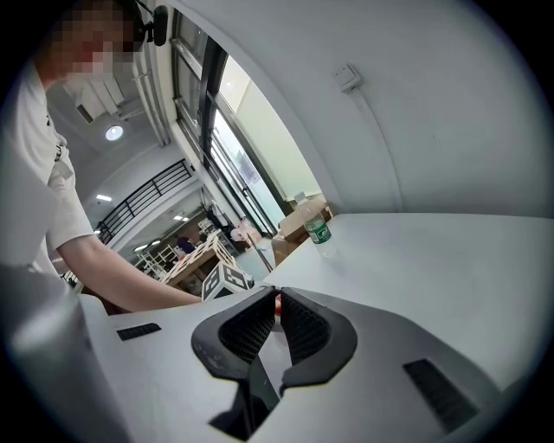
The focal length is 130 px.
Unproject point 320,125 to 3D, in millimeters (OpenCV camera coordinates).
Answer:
(177, -405, 456)

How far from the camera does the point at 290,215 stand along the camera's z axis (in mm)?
765

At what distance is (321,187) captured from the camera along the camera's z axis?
67.2cm

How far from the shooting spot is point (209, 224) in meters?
3.754

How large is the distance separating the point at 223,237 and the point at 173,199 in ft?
7.058

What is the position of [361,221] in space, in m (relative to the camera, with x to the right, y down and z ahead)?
(0.327, -0.006, 0.463)

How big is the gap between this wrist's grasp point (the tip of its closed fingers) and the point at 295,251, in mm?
456

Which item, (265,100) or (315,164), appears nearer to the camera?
(315,164)

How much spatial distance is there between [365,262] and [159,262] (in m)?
5.590

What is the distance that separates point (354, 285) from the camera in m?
0.269

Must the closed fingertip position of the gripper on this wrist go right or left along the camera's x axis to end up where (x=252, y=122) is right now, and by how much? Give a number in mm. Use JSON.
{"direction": "left", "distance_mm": 243}

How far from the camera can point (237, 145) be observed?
1.502 m

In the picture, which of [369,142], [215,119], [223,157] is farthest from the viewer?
[223,157]

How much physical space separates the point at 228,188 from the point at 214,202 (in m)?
0.898

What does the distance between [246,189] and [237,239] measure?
1404 millimetres

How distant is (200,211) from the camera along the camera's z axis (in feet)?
12.926

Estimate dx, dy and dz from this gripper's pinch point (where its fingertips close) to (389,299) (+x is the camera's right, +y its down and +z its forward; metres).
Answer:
(0.225, 0.097, 0.080)

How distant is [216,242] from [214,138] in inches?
71.94

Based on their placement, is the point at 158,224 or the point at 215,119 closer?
the point at 215,119

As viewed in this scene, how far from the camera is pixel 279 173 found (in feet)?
4.312

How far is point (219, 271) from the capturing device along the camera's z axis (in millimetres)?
209

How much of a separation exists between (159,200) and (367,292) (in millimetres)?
4887

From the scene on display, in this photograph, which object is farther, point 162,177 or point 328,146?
point 162,177

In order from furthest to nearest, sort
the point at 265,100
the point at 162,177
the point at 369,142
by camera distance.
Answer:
the point at 162,177 → the point at 265,100 → the point at 369,142

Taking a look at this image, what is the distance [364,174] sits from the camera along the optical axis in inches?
18.01

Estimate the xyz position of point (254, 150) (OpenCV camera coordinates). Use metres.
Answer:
(-0.271, -0.825, 1.364)

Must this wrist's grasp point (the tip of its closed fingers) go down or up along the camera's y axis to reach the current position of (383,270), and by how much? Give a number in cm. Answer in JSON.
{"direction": "down", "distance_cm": 5.9}
